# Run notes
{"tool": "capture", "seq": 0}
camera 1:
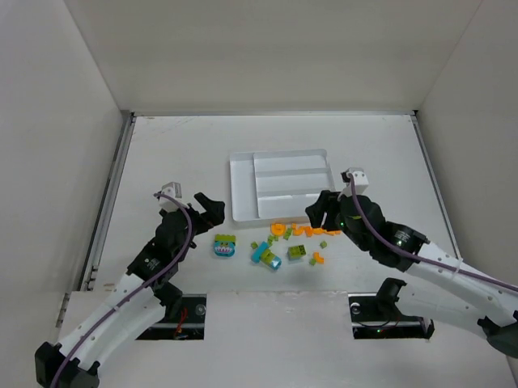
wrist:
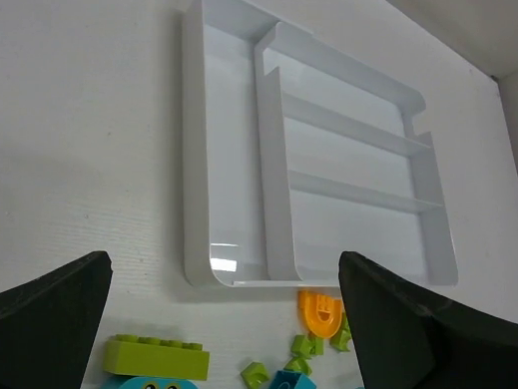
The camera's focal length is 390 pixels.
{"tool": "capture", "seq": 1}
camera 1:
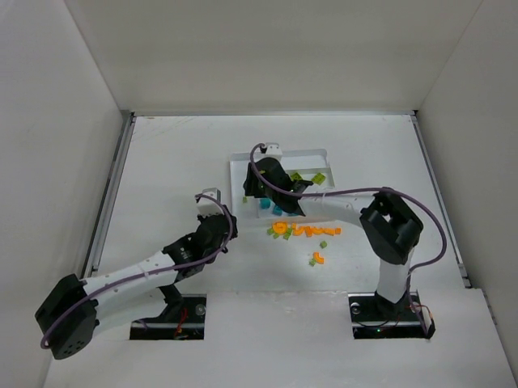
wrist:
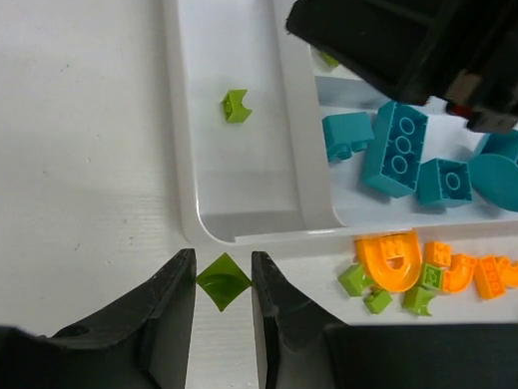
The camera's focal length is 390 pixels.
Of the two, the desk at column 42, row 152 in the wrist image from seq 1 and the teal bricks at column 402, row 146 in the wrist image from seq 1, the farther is the teal bricks.
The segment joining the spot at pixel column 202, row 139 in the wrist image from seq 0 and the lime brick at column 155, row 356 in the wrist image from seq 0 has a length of 6.3 inches.
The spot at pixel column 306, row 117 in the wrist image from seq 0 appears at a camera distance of 16.6 inches.
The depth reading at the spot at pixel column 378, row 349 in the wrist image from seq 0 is 4.2 inches.
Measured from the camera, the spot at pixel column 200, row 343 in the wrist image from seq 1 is 8.7 inches away.
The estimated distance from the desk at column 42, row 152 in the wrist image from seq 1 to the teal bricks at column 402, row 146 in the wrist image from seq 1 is 9.3 inches.
